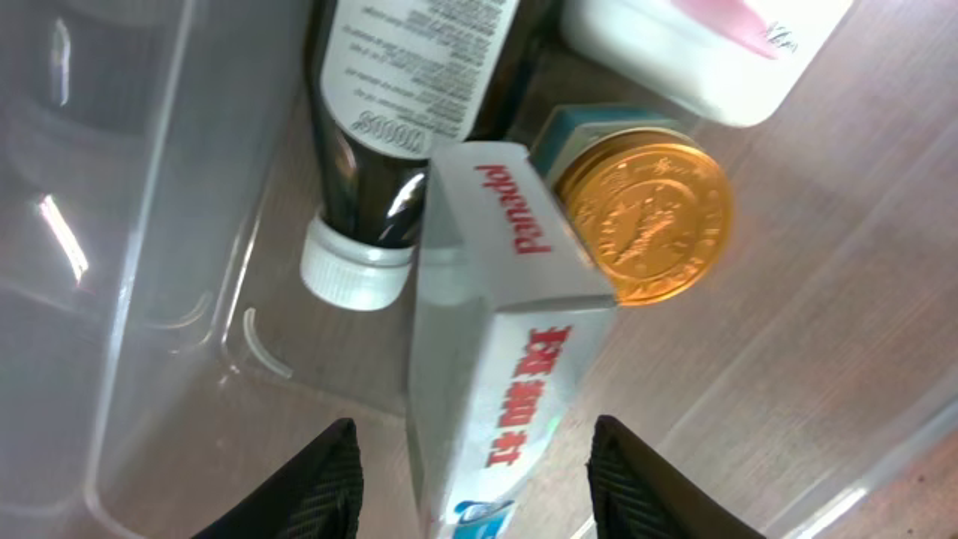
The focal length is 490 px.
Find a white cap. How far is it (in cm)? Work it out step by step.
Location: (354, 271)
Endpoints: (303, 254), (403, 286)
Span in pixels = √((403 - 303)² + (286 - 254)²) = 105 px
Physical span ≈ 2.9 cm
Depth = focal length × physical span / span in pixels = 490 × 2.9 / 105 = 13.5 cm
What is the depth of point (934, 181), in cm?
16.3
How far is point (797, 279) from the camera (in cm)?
17.8
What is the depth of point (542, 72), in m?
0.141
